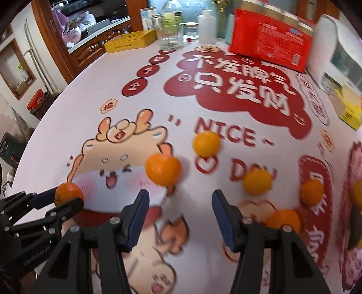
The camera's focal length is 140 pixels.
In the real scene, the red cloud at (238,91) and the point at (109,113) are separated by 10 in, point to point.
In this image, the depth of the red cloud at (238,91) is roughly 10 in.
The distance from the camera to the point at (109,113) is 9 in.
